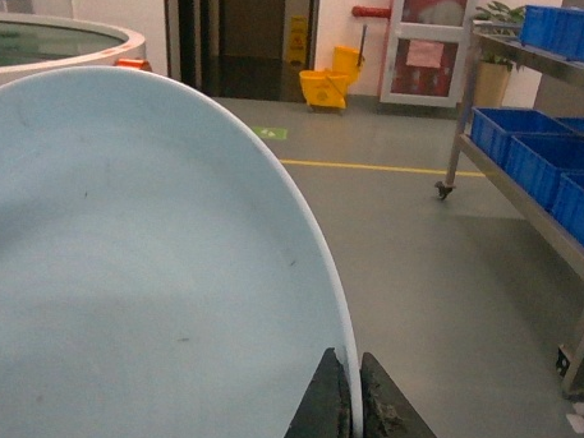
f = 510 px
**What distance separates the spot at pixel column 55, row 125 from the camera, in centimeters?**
14.6 centimeters

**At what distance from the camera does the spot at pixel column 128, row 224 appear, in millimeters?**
141 millimeters

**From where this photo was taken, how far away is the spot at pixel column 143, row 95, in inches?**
5.2 inches

